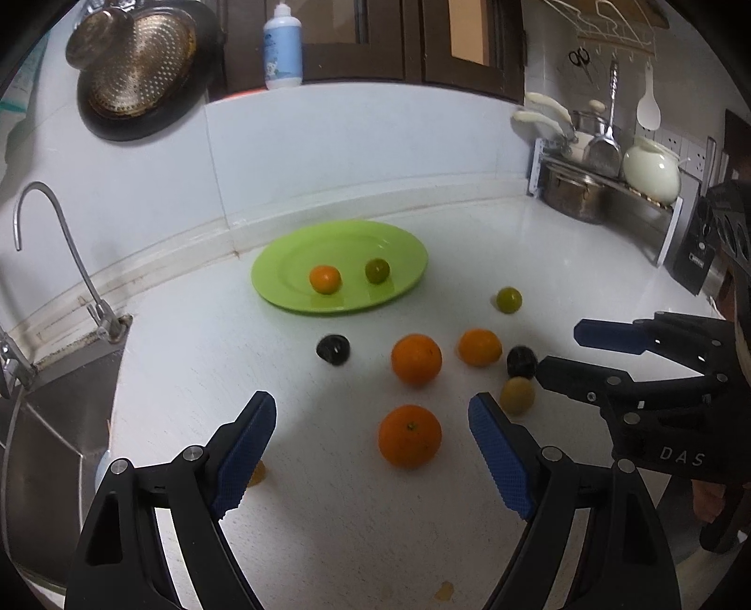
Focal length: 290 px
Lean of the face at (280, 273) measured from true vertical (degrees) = 66
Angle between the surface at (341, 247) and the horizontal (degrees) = 5
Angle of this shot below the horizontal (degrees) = 38
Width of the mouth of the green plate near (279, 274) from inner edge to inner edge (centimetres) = 19
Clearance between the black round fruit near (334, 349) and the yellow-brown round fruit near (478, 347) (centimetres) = 9
